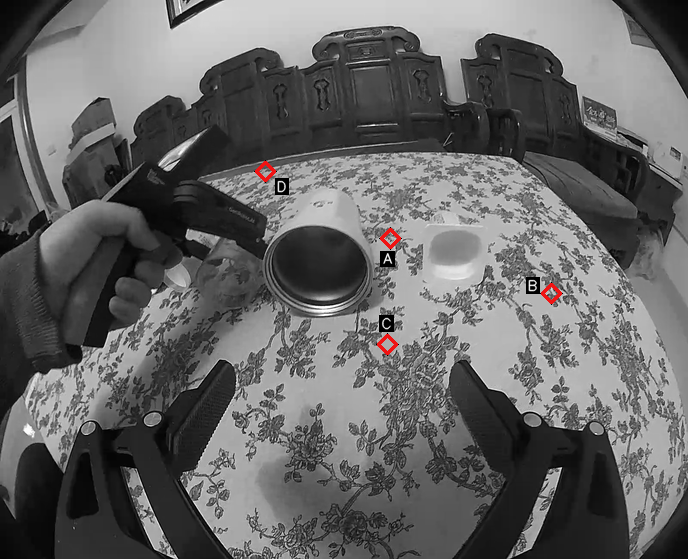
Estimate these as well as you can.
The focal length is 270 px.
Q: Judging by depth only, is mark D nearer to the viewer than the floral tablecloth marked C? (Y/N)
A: N.
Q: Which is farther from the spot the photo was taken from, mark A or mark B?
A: That would be mark A.
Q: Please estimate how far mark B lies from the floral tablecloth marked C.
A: approx 18.6 cm
